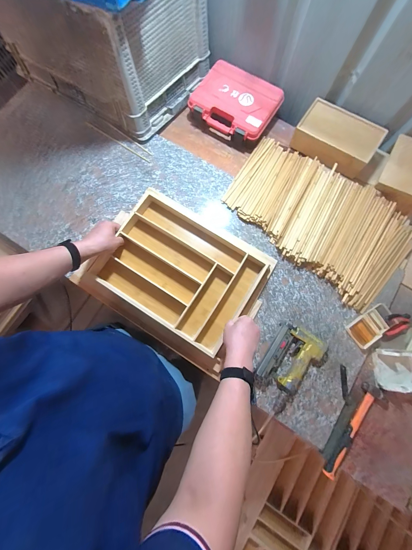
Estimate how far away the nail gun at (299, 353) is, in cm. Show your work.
Edges: (310, 333), (278, 387)
Real size ≈ 18.5 cm
Size in pixels = √((310 - 278)² + (387 - 333)²) = 63 px
Focal length ≈ 210 px
Depth = focal length × real size / size in pixels = 210 × 18.5 / 63 = 61.7 cm
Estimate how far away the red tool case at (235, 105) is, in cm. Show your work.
Edges: (199, 83), (268, 124)
Real size ≈ 29.3 cm
Size in pixels = √((268 - 199)² + (124 - 83)²) = 80 px
Depth = focal length × real size / size in pixels = 210 × 29.3 / 80 = 76.9 cm
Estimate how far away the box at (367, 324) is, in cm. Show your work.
Edges: (352, 339), (389, 310)
Real size ≈ 14.1 cm
Size in pixels = √((389 - 352)² + (339 - 310)²) = 47 px
Depth = focal length × real size / size in pixels = 210 × 14.1 / 47 = 63.0 cm
